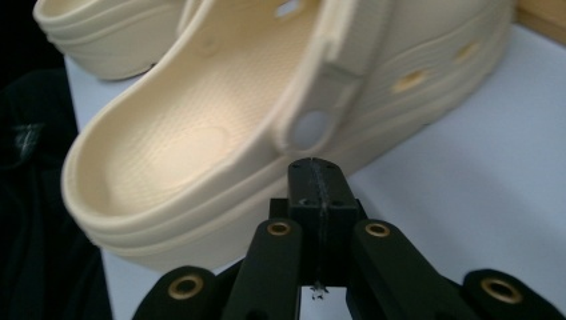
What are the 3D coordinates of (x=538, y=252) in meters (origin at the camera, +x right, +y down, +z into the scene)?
(0.103, 0.037, 0.116)

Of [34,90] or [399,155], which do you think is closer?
[399,155]

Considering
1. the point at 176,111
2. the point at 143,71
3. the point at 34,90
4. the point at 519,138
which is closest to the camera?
the point at 519,138

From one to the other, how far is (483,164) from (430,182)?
0.087 ft

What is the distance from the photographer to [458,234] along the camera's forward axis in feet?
0.413

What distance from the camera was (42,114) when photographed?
13.41 inches

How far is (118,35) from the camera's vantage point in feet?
0.665

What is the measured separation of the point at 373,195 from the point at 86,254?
0.864ft

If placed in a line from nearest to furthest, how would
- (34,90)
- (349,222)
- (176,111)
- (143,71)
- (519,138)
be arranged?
(349,222), (519,138), (176,111), (143,71), (34,90)

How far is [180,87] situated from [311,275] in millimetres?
147

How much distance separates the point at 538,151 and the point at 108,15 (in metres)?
0.261

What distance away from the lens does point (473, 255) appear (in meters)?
0.120

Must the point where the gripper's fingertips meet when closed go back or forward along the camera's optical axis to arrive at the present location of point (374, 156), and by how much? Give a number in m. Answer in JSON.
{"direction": "forward", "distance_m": 0.039}

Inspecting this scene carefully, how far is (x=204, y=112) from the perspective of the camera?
184 mm

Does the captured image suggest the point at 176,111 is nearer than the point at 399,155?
No

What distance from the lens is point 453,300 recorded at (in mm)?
49

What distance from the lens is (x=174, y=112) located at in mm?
182

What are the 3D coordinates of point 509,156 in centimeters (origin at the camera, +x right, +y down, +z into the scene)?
(10.8, -0.1, 13.7)

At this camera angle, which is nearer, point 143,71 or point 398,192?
point 398,192

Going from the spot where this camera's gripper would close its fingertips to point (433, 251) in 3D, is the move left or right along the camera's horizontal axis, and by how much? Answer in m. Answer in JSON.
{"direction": "right", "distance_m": 0.056}

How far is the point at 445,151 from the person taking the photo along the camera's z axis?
146 mm

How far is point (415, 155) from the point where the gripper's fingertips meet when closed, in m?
0.070

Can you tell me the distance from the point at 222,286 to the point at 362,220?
0.122ft

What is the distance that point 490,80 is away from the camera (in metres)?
0.159

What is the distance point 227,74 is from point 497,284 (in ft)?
0.569

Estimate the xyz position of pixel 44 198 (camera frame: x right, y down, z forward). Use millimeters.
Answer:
(-237, 38, 287)

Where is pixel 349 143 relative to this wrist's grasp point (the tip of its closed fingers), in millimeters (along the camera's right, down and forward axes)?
(24, -15, 29)
